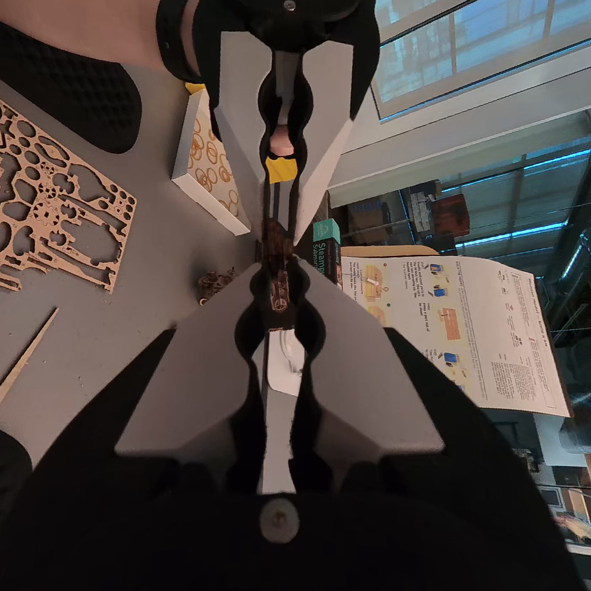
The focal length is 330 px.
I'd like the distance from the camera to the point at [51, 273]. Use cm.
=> Somewhere near 31.5 centimetres.
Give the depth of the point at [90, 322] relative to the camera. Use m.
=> 0.344 metres from the camera.
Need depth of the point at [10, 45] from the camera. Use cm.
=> Depth: 28.9 centimetres.
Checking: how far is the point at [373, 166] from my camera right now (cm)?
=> It's about 347.4 centimetres away.
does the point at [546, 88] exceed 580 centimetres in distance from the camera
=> No.
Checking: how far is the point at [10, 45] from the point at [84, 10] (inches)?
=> It's about 4.2 inches.
